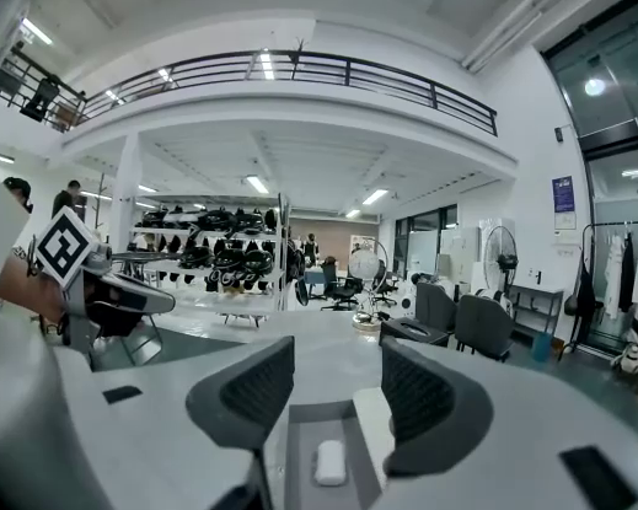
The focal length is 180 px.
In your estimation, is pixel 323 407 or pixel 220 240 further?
pixel 220 240

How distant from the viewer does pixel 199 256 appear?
192.0 cm

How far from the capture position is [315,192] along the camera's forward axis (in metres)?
4.578

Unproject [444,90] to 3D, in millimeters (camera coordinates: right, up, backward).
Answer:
(1812, 2469, -1814)

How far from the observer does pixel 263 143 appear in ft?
7.869

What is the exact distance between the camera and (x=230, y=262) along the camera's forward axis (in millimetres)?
1851

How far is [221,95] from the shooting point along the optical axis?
4.788 feet

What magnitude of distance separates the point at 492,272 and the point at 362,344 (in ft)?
8.699

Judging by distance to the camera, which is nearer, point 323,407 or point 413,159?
point 323,407

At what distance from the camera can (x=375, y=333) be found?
2.354ft

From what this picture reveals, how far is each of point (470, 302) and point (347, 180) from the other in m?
3.341

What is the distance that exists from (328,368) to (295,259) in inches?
85.94

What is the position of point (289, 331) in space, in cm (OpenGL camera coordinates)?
(-12.3, -31.0, -72.9)

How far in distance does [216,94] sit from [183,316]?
9.404 feet

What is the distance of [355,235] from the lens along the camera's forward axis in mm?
5468

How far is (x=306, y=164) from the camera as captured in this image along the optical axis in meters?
3.114

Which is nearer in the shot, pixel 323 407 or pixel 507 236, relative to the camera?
pixel 323 407
